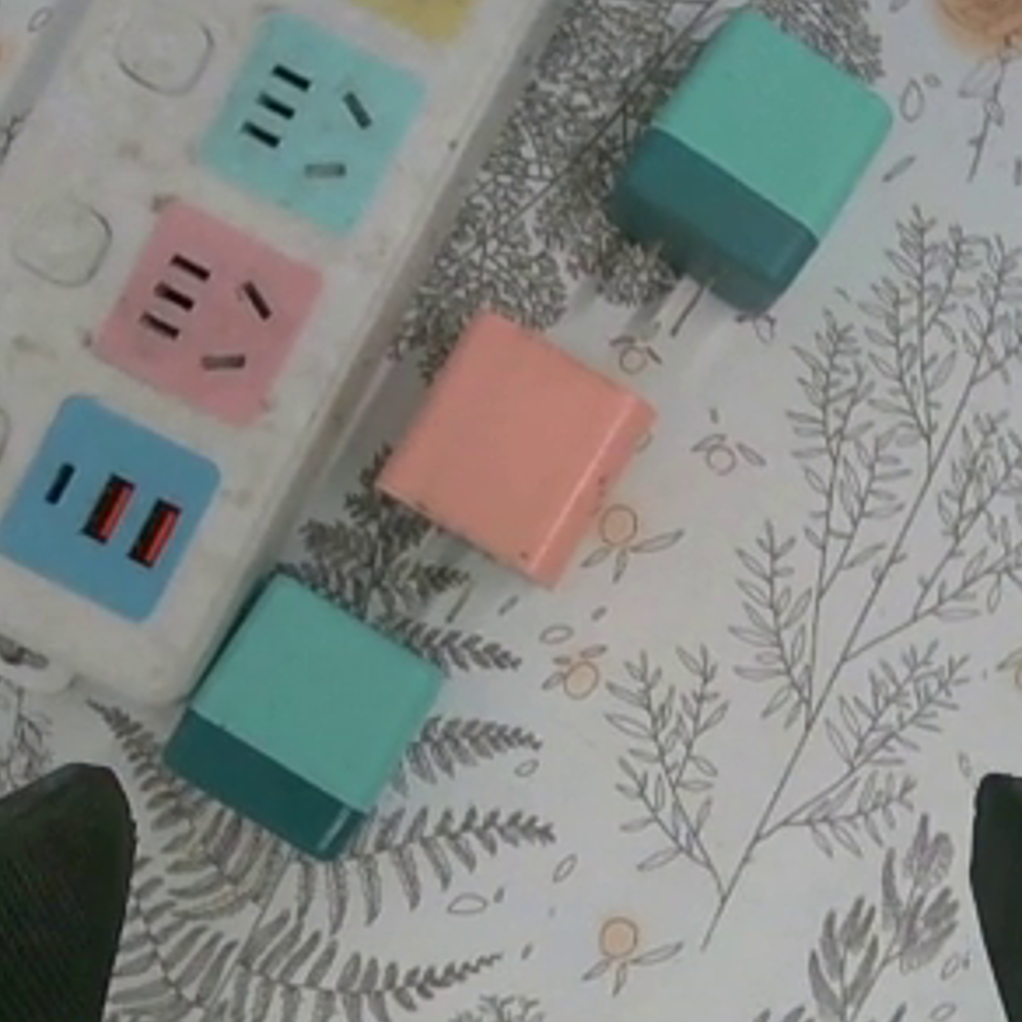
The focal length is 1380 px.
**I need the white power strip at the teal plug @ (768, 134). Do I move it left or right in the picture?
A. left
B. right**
B. right

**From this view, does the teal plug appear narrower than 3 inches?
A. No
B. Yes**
B. Yes

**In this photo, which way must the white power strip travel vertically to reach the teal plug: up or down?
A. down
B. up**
B. up

